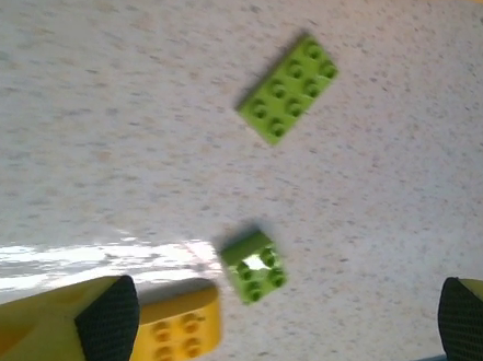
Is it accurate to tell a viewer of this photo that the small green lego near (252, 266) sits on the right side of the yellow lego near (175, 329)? Yes.
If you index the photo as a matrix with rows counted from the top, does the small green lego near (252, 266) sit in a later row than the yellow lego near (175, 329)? No.
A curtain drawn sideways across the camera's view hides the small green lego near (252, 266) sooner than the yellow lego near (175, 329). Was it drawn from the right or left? Right.
